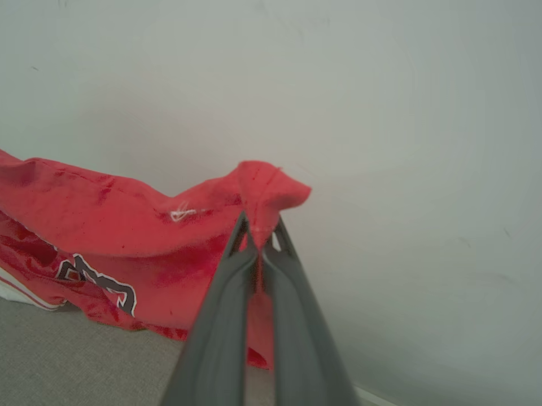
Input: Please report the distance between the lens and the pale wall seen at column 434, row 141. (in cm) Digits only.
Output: 23.0
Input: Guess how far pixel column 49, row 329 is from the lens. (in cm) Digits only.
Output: 24.4
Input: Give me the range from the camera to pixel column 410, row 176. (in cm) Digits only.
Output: 25.1
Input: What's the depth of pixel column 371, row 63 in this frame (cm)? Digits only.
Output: 21.7
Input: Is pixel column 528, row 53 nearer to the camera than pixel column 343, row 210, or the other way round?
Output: pixel column 528, row 53
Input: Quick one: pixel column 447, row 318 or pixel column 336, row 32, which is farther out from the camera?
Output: pixel column 447, row 318
